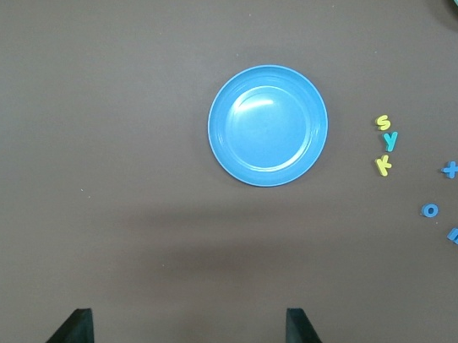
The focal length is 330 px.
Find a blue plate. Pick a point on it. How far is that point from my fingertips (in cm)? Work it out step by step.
Where the fingertips would meet: at (190, 315), depth ≈ 16.4 cm
Blue plate: at (269, 125), depth ≈ 55.7 cm
Forward = object depth - fingertip depth = 55.7 - 16.4 = 39.3 cm
Right of the fingertips ≈ 10.9 cm
Down from the fingertips ≈ -17.6 cm
Straight-line distance = sqrt(forward^2 + right^2 + down^2) = sqrt(39.3^2 + 10.9^2 + (-17.6)^2) = 44.4 cm
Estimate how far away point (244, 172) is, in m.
0.561
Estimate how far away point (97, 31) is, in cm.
53.9
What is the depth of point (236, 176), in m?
0.556
